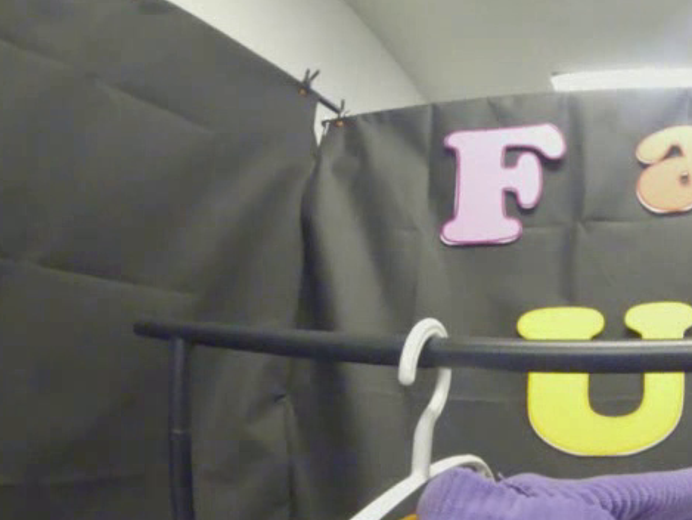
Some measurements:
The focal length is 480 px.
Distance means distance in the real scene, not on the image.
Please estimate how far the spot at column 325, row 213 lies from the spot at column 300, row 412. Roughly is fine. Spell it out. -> fifty-five centimetres
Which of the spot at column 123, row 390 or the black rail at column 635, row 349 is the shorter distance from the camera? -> the black rail at column 635, row 349
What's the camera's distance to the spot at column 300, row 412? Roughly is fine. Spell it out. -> ninety-eight centimetres
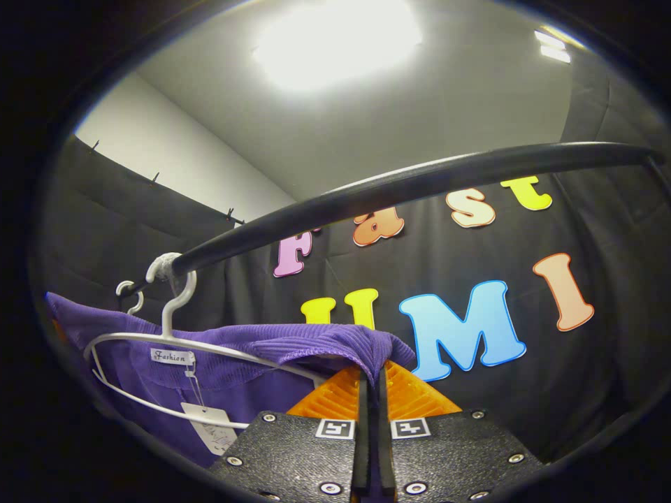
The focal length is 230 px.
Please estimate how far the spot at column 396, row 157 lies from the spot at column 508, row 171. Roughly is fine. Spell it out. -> two hundred thirty-five centimetres
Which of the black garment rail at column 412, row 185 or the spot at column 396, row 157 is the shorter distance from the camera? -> the black garment rail at column 412, row 185
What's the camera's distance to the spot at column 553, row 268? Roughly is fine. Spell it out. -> forty-two centimetres
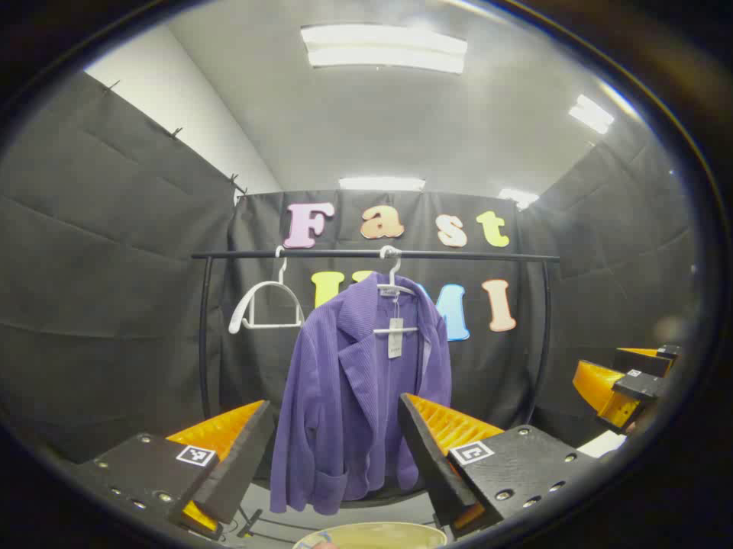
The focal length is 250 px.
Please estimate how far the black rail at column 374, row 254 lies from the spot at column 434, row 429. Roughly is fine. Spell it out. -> forty-six centimetres
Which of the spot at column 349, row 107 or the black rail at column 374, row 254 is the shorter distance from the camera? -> the black rail at column 374, row 254
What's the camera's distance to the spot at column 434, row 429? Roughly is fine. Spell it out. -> ten centimetres
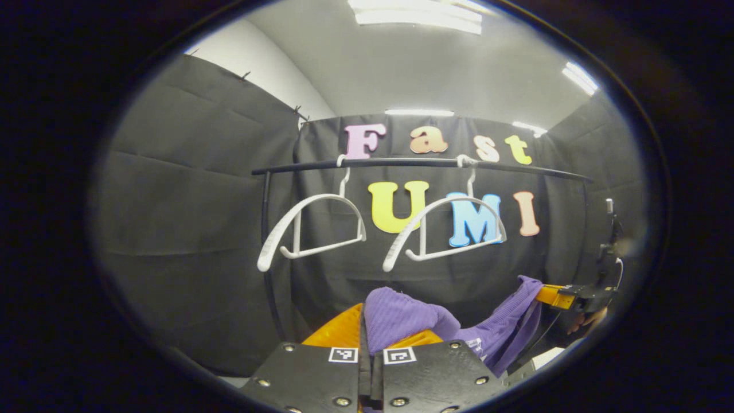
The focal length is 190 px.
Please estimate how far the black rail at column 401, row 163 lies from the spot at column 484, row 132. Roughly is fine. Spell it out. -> ninety-seven centimetres
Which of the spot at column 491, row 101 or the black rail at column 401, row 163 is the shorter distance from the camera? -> the black rail at column 401, row 163
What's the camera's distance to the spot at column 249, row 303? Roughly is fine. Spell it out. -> seventy centimetres
